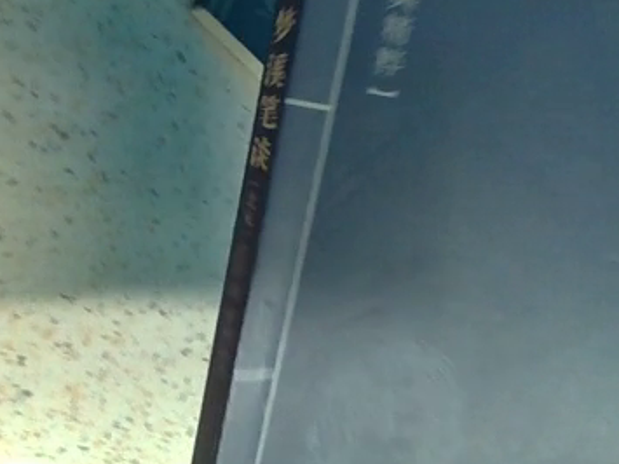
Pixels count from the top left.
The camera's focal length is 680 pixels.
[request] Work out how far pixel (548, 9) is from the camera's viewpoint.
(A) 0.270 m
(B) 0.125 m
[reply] B
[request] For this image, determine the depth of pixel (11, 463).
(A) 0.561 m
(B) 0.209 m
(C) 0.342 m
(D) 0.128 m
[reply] B
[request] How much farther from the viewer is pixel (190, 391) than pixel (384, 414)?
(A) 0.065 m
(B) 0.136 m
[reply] B
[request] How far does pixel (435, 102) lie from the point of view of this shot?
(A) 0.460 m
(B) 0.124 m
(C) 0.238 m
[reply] B
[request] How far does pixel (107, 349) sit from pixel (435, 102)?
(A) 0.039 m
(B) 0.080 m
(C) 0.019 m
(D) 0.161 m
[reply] D
